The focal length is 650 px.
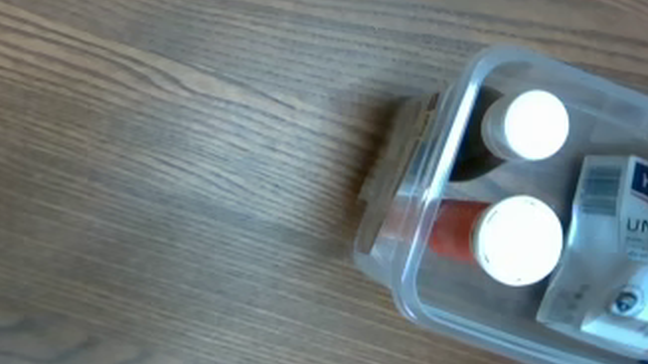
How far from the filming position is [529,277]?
0.263 meters

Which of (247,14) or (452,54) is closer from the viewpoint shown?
(247,14)

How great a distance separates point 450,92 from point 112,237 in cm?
19.4

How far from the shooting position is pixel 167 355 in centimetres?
36.0

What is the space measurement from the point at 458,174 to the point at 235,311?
5.70 inches

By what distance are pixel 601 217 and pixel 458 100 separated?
0.148m

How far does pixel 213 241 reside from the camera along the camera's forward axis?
0.367 m

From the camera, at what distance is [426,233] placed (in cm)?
30.3

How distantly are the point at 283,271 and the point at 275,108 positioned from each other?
0.095m

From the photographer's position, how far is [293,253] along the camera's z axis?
14.98 inches

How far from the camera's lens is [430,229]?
30.4 cm

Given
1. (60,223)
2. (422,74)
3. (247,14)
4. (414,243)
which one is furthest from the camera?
(422,74)

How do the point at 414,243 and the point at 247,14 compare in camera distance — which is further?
the point at 247,14

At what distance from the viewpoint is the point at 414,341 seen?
0.404 meters

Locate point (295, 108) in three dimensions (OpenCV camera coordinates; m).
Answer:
(-0.018, -0.043, 0.379)

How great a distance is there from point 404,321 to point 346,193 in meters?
0.086

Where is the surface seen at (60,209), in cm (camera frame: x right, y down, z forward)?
(-14.6, 1.5, 34.1)

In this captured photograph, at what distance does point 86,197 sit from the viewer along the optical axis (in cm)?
34.5

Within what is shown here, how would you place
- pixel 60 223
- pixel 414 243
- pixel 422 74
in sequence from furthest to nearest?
1. pixel 422 74
2. pixel 60 223
3. pixel 414 243

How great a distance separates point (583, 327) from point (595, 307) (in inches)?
0.60

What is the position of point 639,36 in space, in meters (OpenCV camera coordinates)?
(0.195, -0.091, 0.443)

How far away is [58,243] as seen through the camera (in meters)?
0.341
